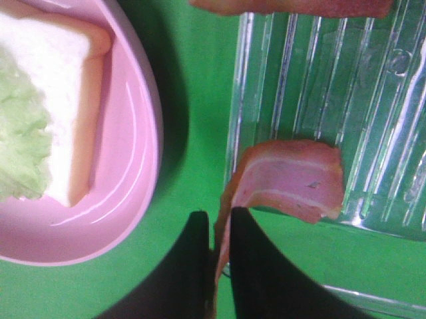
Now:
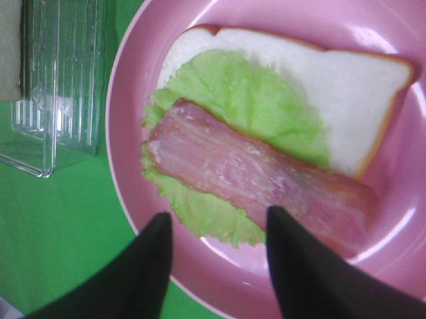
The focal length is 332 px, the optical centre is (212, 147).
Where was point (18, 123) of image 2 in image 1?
out of view
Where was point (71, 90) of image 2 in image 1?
out of view
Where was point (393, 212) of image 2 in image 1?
[123, 154]
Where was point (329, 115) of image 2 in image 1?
[38, 80]
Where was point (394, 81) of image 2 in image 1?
[80, 50]
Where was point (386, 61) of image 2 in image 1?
[69, 31]
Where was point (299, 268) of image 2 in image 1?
on the gripper
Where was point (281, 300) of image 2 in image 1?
on the gripper
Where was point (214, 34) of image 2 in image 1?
out of view
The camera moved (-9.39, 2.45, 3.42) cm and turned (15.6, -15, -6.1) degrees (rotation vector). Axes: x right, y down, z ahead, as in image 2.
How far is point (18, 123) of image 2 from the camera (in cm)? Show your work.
Same point in image 1: out of view, so can't triangulate
Depth by eye ≈ 32.2 cm
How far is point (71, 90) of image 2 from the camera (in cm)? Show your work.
Same point in image 1: out of view, so can't triangulate
Depth by eye ≈ 28.0 cm
